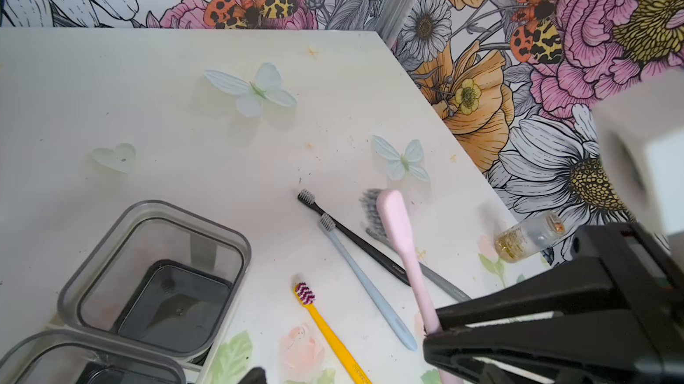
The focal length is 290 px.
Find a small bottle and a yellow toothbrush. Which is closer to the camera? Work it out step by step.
Small bottle: at (528, 236), depth ≈ 45.5 cm
Yellow toothbrush: at (347, 359), depth ≈ 30.3 cm
Comparison: 30.3 < 45.5
Closer to the camera: yellow toothbrush
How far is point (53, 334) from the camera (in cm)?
14.0
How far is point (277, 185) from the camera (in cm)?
36.5
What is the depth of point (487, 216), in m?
0.532
